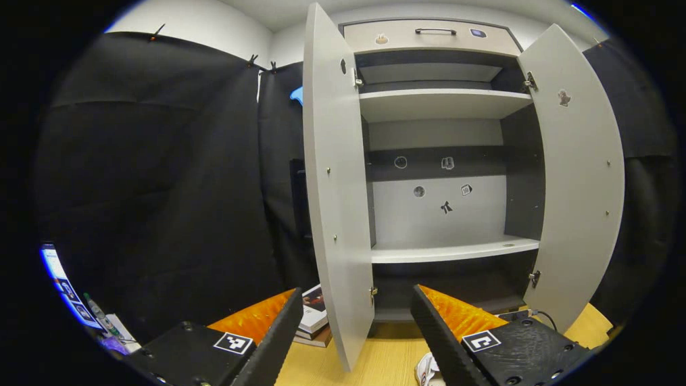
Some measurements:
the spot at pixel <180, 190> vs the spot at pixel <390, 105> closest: spot at pixel <390, 105>
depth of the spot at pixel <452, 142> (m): 0.64
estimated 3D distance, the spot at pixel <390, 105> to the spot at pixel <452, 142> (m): 0.28
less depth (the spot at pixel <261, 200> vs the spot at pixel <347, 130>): spot at pixel <347, 130>
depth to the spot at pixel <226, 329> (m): 0.08
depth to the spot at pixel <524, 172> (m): 0.46
